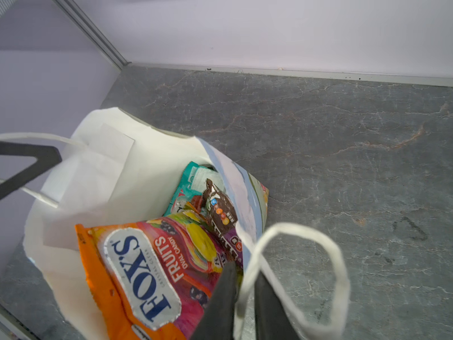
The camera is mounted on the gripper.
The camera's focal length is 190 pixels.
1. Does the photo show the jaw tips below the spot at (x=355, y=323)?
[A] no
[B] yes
[A]
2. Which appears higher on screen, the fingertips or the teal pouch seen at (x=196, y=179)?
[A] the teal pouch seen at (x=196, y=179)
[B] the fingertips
[A]
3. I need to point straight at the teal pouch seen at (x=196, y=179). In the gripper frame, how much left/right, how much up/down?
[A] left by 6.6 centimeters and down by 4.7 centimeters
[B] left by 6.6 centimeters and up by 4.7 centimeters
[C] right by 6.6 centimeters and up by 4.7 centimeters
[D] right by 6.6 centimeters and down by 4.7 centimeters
[A]
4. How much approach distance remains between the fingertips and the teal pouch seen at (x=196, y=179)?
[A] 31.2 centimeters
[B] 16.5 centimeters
[B]
